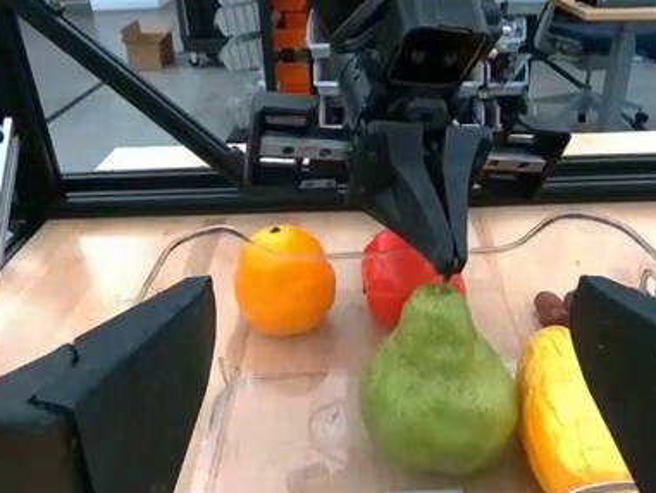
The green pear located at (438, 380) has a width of eight centimetres.
